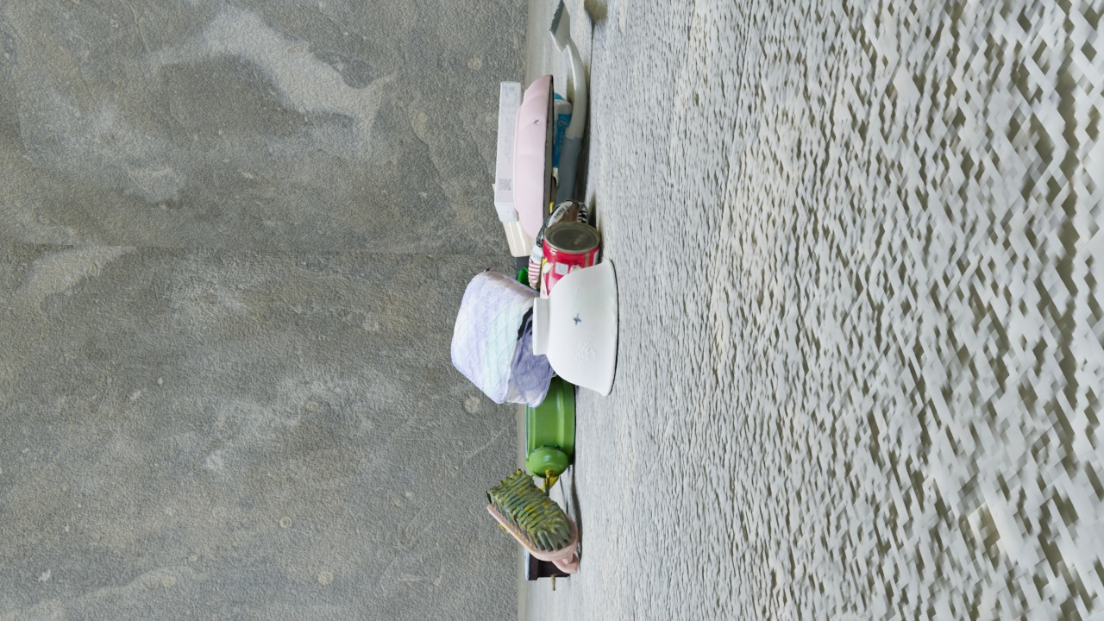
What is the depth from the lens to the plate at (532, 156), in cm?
92.9
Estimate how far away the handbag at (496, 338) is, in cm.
96.6
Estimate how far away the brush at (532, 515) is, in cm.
90.6
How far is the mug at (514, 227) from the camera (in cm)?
110.4
